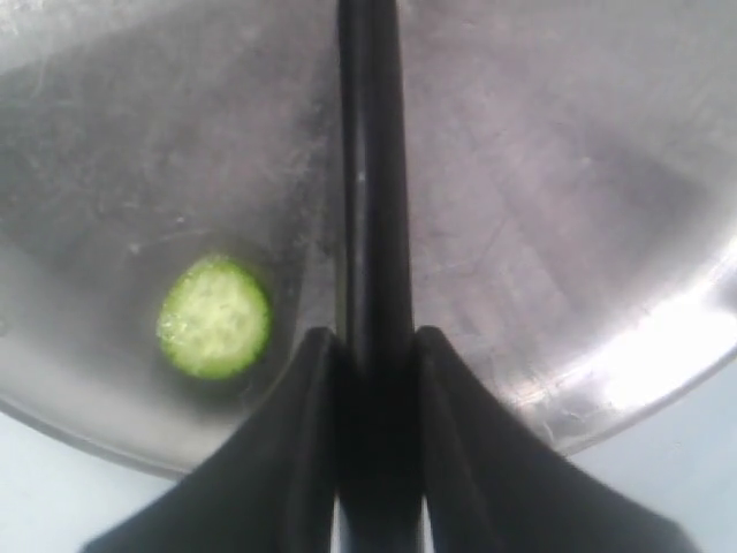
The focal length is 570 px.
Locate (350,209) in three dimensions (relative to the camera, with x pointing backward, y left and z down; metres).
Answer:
(-0.110, 0.003, -0.009)

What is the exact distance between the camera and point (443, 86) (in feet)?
0.41

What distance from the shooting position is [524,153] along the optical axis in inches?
5.13

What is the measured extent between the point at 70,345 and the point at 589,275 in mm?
124

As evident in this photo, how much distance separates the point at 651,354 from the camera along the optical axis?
0.14 meters

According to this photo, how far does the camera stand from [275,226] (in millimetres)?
130

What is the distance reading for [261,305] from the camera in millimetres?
128

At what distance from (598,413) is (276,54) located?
11.8 centimetres

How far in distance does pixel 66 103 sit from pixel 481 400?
103 millimetres

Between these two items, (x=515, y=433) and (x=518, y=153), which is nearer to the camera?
(x=515, y=433)

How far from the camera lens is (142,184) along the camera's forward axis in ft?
0.41

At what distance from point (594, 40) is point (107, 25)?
0.339 feet

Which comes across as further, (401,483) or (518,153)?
(518,153)

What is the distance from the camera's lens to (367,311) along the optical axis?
0.11 metres

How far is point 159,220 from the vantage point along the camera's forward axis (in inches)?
5.03

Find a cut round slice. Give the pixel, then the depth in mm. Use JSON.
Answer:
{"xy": [213, 317], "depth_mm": 126}

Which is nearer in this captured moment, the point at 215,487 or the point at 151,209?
the point at 215,487

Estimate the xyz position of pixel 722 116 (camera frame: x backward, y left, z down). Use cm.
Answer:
(-13.1, -8.1, -3.1)

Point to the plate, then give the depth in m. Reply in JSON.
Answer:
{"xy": [554, 207], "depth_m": 0.134}
